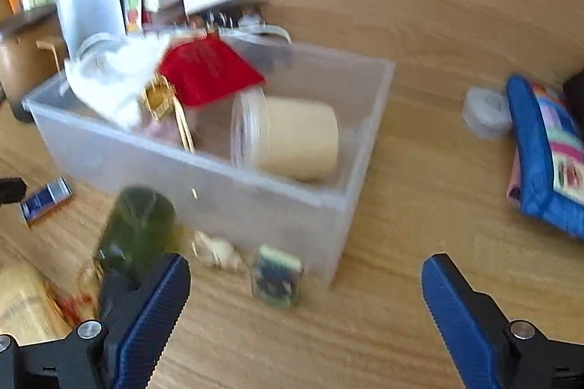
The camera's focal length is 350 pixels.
> For the quickest grab of the dark green bottle at (135, 232), should the gripper parked at the right or left edge of the picture be used?
Left.
> With y pointing up, when moving the mouse from the dark green bottle at (135, 232) to the red pouch, is the vertical offset negative or positive?
Positive.
> From the camera, which is not to the right of the other, the small tile at (277, 277) or the dark green bottle at (135, 232)?
The dark green bottle.
> If the blue pencil case at (556, 167) were pushed sideways toward the image's middle, would it go left or right?
Left.
